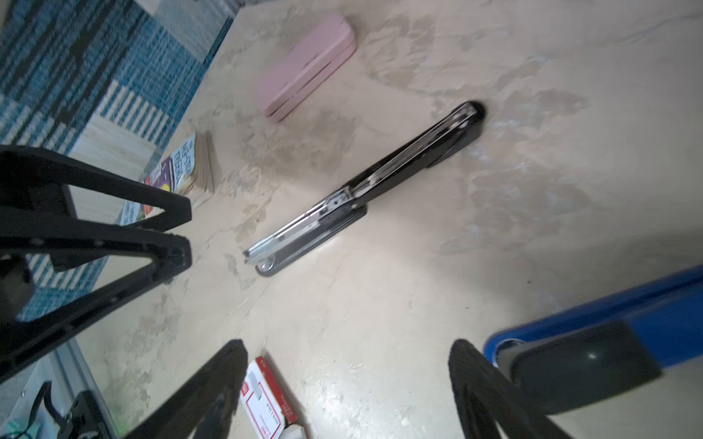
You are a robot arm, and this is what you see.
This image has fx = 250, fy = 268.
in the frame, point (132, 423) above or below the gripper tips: below
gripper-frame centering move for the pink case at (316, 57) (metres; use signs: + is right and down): [-0.038, -0.117]
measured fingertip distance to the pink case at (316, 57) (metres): 0.349
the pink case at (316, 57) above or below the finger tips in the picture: above
